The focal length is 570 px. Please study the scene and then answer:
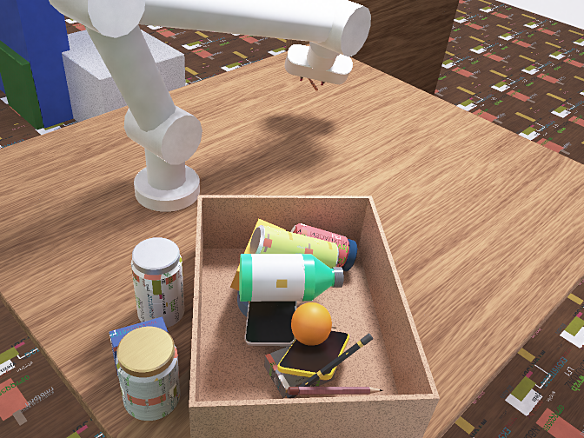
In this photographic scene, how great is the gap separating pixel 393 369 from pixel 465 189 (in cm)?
53.4

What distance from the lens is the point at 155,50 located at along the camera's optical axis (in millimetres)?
2782

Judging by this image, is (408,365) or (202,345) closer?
(408,365)

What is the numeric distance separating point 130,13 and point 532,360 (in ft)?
5.73

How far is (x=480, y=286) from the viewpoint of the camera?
3.355 feet

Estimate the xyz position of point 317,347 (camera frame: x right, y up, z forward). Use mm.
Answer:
(36, -180, 806)

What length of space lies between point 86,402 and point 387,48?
1.85m

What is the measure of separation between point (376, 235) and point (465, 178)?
1.415 ft

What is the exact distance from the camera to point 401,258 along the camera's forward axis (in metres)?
1.06

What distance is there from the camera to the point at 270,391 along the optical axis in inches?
32.17

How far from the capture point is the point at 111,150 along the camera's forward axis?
4.104 ft

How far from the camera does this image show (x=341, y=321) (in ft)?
3.04

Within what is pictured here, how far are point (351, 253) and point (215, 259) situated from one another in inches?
9.42

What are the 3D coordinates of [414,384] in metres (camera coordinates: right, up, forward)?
(0.162, -0.221, 0.767)

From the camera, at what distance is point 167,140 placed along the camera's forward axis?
1.00m

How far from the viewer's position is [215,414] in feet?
2.21

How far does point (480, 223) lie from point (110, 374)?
0.76 m

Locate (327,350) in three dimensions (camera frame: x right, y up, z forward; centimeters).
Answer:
(4.9, -18.3, 79.6)

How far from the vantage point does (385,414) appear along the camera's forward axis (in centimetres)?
70.8
